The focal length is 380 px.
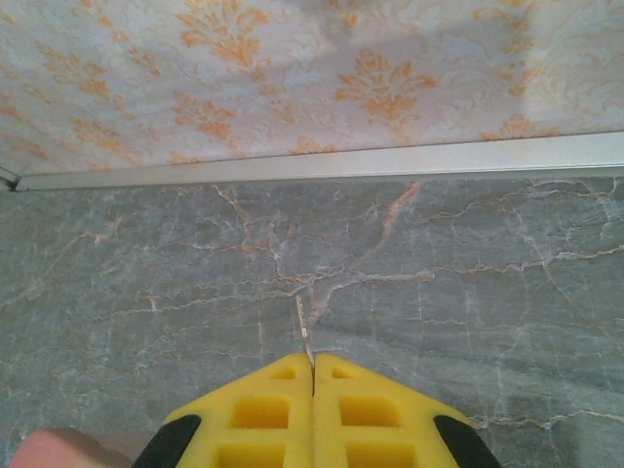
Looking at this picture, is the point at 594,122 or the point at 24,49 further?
the point at 24,49

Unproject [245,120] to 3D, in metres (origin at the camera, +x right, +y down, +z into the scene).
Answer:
(-0.051, -0.080, 0.276)

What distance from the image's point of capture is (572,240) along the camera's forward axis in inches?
6.95

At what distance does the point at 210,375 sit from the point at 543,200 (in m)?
0.21

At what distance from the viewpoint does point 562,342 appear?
0.532 ft

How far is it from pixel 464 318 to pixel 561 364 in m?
0.04

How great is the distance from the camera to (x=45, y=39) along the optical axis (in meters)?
0.25

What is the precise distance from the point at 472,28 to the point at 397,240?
4.32 inches

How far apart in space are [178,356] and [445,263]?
0.592 ft

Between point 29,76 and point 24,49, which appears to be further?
point 29,76

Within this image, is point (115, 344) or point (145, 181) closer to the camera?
point (115, 344)

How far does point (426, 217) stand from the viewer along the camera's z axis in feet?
0.70

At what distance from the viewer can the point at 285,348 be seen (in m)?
0.22

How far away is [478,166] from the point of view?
0.721 feet

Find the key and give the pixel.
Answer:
(304,336)

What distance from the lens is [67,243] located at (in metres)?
0.37

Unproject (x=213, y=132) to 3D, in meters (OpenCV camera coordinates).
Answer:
(-0.082, -0.078, 0.303)

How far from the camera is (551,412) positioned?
0.506 feet
